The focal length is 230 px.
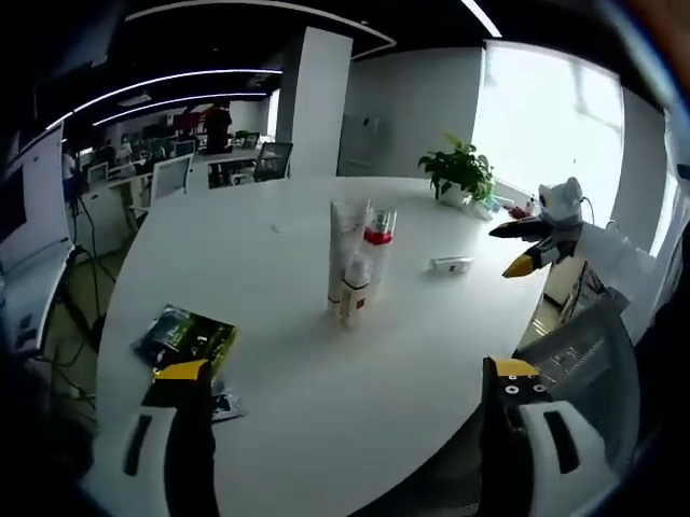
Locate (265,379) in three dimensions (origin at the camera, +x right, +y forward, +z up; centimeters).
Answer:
(-10.1, 23.7, -14.7)

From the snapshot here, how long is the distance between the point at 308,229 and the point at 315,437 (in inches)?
19.93

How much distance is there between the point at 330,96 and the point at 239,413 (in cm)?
321.8

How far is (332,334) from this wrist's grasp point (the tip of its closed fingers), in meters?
0.200

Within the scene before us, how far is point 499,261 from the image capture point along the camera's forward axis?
0.584 m

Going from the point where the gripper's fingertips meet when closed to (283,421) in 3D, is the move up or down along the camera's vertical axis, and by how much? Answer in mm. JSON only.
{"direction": "down", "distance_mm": 127}

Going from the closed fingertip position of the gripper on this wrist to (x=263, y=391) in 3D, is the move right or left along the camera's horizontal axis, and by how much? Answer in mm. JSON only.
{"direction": "left", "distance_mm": 98}

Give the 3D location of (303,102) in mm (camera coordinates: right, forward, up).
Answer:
(-565, 2313, 1942)

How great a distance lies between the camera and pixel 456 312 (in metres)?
0.376

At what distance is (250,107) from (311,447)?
5.395 meters

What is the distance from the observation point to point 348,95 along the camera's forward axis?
3184 mm

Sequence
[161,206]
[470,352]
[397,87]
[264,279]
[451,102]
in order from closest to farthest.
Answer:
[470,352] → [264,279] → [161,206] → [451,102] → [397,87]

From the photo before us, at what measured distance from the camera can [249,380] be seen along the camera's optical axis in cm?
23.1

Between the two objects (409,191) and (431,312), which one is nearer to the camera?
(431,312)

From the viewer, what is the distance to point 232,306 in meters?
0.332

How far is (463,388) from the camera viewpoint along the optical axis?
0.242m

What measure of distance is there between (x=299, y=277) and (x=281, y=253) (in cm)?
9.7

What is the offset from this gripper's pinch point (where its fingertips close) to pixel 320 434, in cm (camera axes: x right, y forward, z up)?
(-2.7, 6.3, -13.6)

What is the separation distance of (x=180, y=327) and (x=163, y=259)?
0.256 metres

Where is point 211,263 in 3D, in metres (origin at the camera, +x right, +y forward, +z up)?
(-0.293, 0.424, -0.010)

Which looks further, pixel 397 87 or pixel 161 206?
pixel 397 87

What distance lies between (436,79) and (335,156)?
1.791 meters

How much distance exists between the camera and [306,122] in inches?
97.77

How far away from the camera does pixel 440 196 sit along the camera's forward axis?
102.9 cm

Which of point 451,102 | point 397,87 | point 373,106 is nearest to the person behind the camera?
point 451,102

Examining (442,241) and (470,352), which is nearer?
(470,352)

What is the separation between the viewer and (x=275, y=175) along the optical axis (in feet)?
6.787
